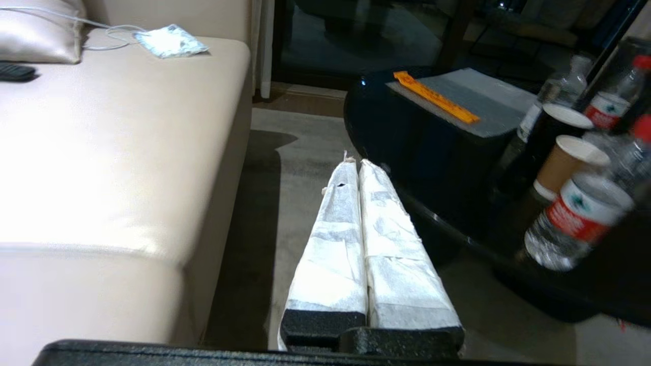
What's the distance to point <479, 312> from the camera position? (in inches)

approx. 34.8in

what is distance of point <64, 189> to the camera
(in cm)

approx. 42.9cm

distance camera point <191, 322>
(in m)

approx. 0.451m

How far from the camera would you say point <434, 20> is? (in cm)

approx. 170.5cm

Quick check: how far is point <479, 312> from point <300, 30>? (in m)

approx. 1.509m

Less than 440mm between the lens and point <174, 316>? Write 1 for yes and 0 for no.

1

